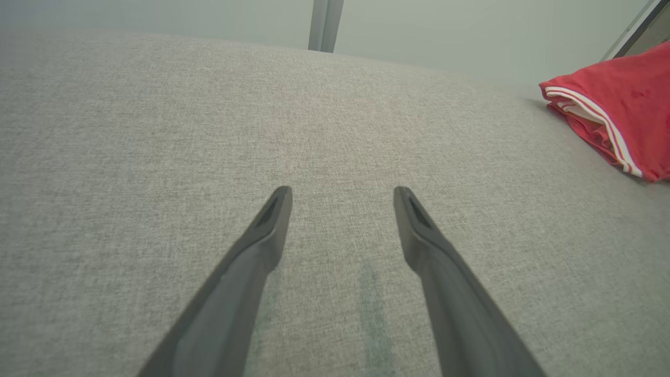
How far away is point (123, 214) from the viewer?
0.396ft

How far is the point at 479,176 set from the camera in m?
0.198

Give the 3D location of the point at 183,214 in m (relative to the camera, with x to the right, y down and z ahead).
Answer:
(-0.076, 0.017, 0.127)

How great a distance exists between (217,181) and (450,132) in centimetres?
19.9

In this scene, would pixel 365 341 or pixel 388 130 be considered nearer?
pixel 365 341

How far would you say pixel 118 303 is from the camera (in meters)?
0.098

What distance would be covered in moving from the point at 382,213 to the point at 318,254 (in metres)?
0.048

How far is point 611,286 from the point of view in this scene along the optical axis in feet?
0.525

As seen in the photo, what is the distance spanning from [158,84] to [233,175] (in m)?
0.114

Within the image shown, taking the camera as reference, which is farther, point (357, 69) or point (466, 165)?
point (357, 69)

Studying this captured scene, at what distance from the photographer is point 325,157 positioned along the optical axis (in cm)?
17.5

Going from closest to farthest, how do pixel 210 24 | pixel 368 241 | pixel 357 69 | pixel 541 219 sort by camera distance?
1. pixel 368 241
2. pixel 541 219
3. pixel 357 69
4. pixel 210 24

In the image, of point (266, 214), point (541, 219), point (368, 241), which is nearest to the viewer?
point (266, 214)

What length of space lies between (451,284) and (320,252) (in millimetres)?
72

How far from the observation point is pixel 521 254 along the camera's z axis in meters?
0.159

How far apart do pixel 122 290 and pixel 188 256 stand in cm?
2.7

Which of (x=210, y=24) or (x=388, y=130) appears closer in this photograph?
(x=388, y=130)

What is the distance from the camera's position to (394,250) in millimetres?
140

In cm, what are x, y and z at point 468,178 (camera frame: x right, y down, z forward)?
(10.1, -0.2, 19.3)

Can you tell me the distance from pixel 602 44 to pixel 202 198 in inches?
50.35

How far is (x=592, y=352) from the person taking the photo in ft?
0.423

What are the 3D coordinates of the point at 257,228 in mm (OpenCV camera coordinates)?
(-26, 15, 85)

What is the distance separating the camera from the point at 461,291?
66 mm
